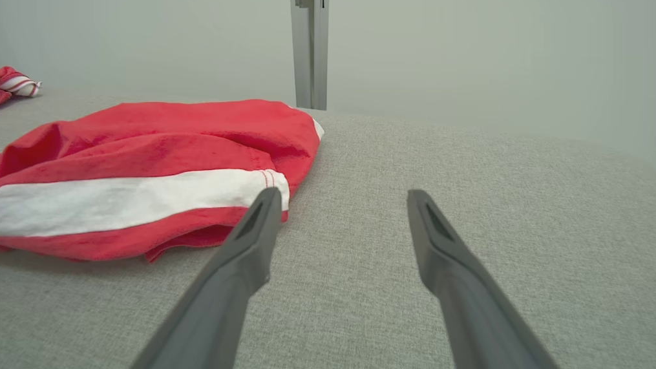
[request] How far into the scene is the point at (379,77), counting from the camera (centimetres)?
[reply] 71
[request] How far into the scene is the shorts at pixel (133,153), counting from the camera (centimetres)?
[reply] 22
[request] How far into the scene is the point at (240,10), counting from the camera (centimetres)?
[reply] 68
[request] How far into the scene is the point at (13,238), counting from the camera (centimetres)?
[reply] 20
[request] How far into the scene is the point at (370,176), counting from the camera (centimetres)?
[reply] 31
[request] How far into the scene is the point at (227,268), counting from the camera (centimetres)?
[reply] 8
